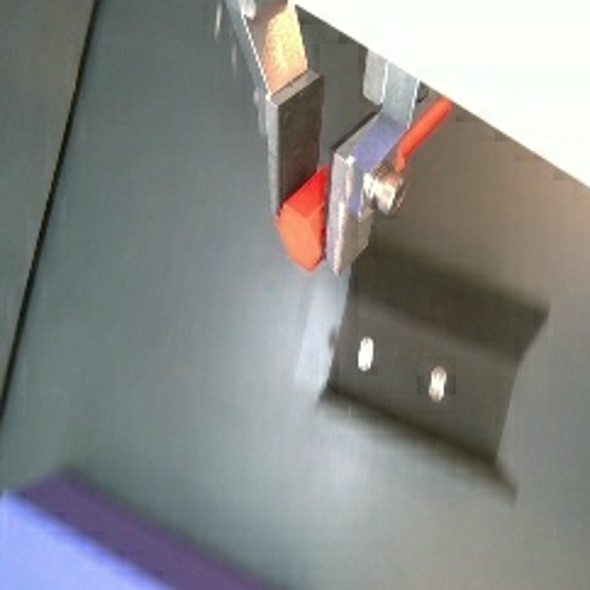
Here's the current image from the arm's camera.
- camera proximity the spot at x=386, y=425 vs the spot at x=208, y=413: the spot at x=386, y=425
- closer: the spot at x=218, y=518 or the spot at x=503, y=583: the spot at x=503, y=583
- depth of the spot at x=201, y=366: 30.6 cm
